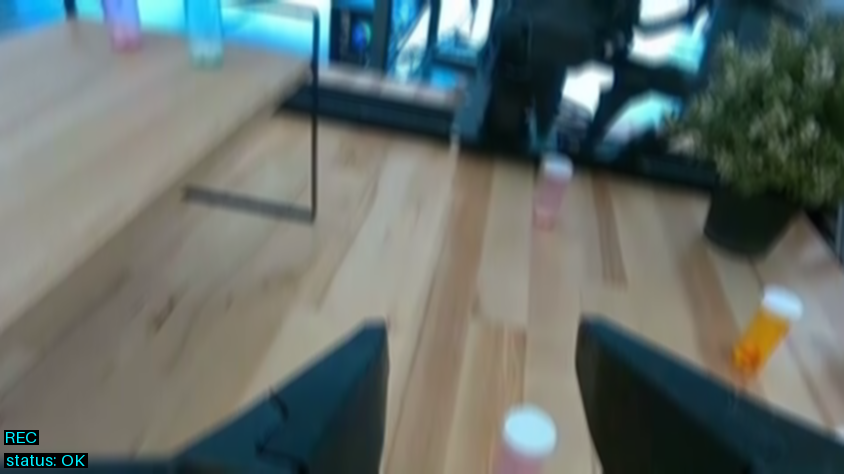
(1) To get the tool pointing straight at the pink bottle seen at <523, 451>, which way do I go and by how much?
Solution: Move the gripper 36 mm right and 135 mm down.
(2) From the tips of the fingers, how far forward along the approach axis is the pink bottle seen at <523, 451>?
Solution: Something like 133 mm.
